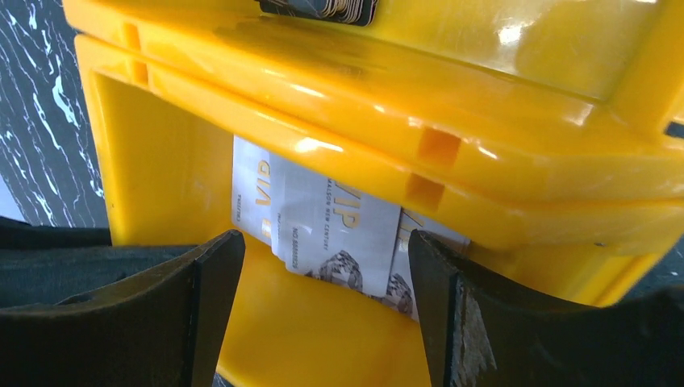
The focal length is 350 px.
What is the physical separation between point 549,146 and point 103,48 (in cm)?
12.5

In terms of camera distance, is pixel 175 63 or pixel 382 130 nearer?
pixel 382 130

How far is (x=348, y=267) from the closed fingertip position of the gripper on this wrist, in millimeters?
27

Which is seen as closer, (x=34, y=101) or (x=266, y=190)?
(x=266, y=190)

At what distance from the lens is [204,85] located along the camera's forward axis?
0.306 ft

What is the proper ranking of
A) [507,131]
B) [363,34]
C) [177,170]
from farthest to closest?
[177,170] > [363,34] > [507,131]

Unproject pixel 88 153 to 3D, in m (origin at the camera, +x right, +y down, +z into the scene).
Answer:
(-0.224, -0.038, 0.305)

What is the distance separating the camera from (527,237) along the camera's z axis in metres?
0.074

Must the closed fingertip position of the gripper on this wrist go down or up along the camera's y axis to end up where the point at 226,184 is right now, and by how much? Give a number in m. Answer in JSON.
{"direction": "up", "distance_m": 0.024}

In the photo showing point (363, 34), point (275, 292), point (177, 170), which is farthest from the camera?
point (275, 292)

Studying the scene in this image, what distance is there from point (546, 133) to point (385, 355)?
12.4cm

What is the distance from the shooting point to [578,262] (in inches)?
3.35

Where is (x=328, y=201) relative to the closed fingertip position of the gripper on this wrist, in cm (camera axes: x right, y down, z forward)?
(0.2, -1.5, 0.4)

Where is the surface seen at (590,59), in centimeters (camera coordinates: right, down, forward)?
(7.4, -4.1, 10.3)

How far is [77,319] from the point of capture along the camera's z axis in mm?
54

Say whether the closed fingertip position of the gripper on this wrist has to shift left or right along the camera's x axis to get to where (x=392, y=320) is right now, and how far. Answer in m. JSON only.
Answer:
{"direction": "right", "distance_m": 0.032}

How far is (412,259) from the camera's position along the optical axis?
14.1 centimetres

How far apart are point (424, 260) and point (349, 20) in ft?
0.307

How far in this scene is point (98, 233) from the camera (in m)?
0.172

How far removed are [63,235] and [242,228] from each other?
3.26 inches

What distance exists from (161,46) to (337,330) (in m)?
0.134

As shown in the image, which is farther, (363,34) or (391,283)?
(391,283)

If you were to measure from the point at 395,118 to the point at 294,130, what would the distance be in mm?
25

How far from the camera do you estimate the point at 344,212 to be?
154 mm

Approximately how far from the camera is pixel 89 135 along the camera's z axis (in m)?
0.291

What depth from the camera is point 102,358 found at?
0.060m

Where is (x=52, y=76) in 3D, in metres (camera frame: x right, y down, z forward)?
(-0.242, -0.100, 0.288)
